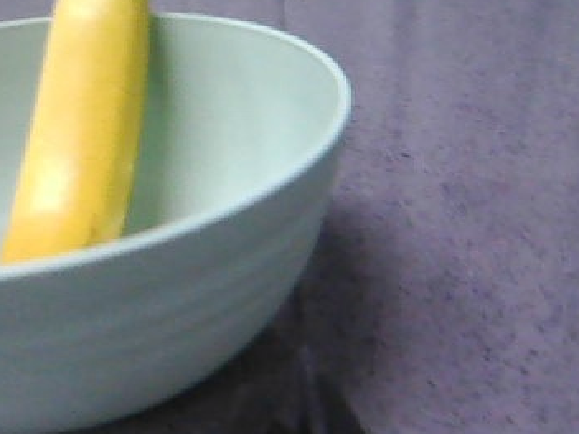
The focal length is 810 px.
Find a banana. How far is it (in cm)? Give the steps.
Location: (80, 152)
Opposite edges: (37, 96), (140, 118)
Span in pixels = √((140 - 37)² + (118 - 96)²) = 105 px
Actual span ≈ 3.9 cm
Distance from the camera = focal length × actual span / span in pixels = 810 × 3.9 / 105 = 30.1 cm
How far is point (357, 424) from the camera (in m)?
0.099
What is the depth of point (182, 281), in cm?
20.0
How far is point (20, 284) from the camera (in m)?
0.178
